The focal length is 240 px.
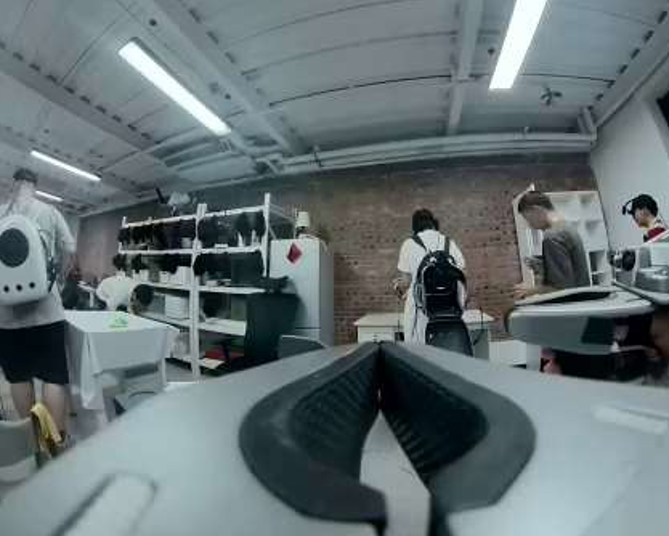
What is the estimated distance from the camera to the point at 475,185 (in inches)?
95.63

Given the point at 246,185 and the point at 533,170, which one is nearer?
the point at 533,170

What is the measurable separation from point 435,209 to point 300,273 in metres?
1.674

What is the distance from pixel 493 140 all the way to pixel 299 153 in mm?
2393

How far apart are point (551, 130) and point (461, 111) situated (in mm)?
1566

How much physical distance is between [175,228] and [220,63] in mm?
2182

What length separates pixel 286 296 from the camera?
7.615 feet

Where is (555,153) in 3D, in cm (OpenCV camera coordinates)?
(283.2, -139.8, 207.9)

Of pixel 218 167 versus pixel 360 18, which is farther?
pixel 218 167

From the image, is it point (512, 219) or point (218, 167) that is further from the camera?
point (218, 167)

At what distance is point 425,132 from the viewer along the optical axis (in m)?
2.587

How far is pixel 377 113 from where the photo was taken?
2.311 m

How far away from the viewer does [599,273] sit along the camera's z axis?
71.41 inches

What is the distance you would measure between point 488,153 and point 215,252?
11.106 feet

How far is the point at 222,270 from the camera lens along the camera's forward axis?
2739 mm

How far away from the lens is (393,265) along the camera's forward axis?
272.4 centimetres

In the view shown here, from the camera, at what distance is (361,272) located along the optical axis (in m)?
2.847

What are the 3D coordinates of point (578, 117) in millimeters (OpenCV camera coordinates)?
(2920, -1727, 1646)

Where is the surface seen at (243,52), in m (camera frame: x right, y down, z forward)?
(-0.855, -1.740, 1.518)

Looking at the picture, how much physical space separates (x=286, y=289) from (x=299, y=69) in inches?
81.48

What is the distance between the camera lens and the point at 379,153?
2508 millimetres
